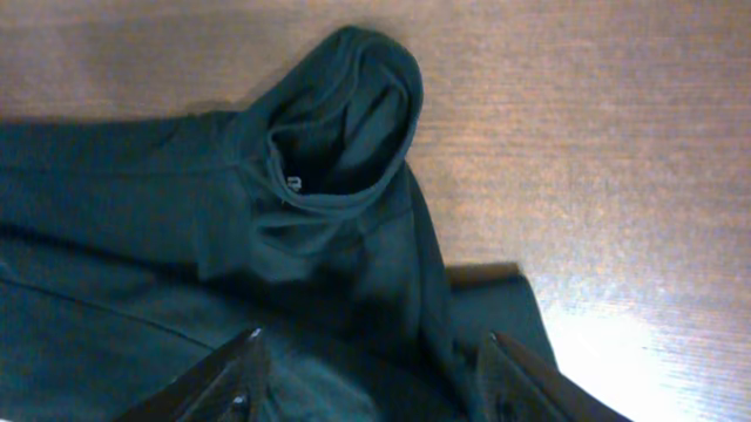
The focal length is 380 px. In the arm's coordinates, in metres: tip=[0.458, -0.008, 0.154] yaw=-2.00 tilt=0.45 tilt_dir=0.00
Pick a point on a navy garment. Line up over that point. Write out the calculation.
Navy garment: at (204, 226)
Where the gripper would land: (420, 260)
Offset right in the picture ≈ -0.161 m
Offset up in the picture ≈ 0.018 m
Picture right, in the arm's axes = (cos(yaw), sin(yaw)) = (cos(-2.00), sin(-2.00)) = (-0.416, -0.909)
Picture up, in the arm's axes = (-sin(yaw), cos(yaw)) = (0.909, -0.416)
Move = offset right × picture right + offset up × picture up = -0.161 × (-0.416, -0.909) + 0.018 × (0.909, -0.416) = (0.083, 0.139) m
Target = tip + move = (0.458, -0.008) + (0.083, 0.139) = (0.541, 0.131) m
Length of the move = √(0.083² + 0.139²) = 0.162 m
Lined up before moving (within 0.02 m)? 0.162 ≥ 0.02, so no
